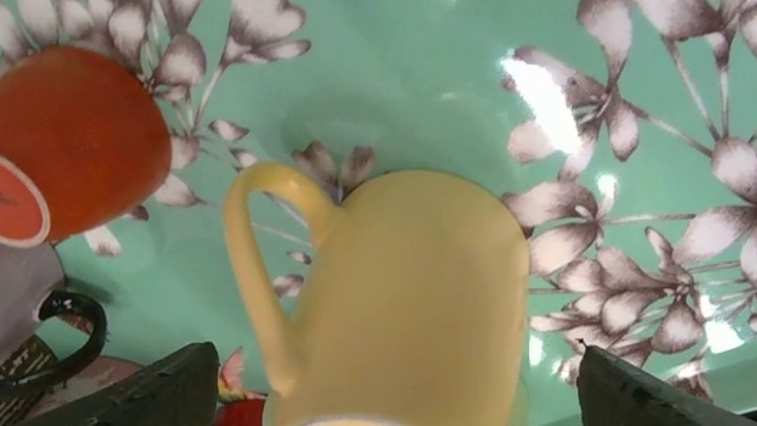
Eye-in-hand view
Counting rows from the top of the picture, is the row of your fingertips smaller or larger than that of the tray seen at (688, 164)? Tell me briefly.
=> The row number is larger for the fingertips.
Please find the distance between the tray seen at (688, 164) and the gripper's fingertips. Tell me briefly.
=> 12.5 cm from the fingertips.
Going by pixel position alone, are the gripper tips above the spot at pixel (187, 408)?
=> Yes.
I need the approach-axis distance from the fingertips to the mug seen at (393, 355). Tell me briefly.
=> Around 0.9 cm to go.
